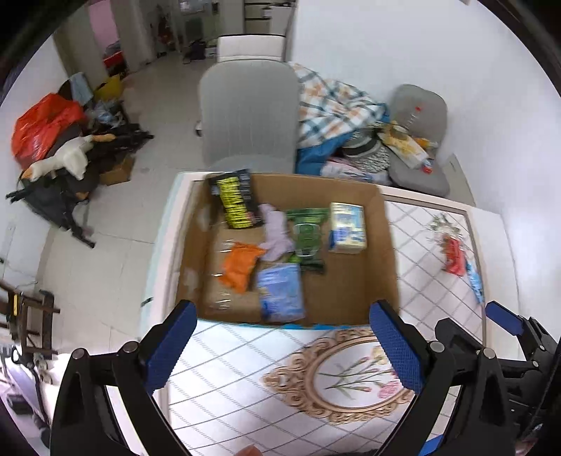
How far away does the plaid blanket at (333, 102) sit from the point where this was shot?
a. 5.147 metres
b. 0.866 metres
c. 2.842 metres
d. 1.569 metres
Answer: b. 0.866 metres
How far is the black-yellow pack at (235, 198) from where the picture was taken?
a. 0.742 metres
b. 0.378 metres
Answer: b. 0.378 metres
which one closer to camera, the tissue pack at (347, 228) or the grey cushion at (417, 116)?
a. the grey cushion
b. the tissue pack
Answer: b. the tissue pack
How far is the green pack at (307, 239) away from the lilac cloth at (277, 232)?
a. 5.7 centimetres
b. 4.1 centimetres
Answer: a. 5.7 centimetres
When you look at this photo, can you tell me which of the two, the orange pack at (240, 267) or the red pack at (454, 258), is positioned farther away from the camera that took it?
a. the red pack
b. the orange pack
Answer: a. the red pack
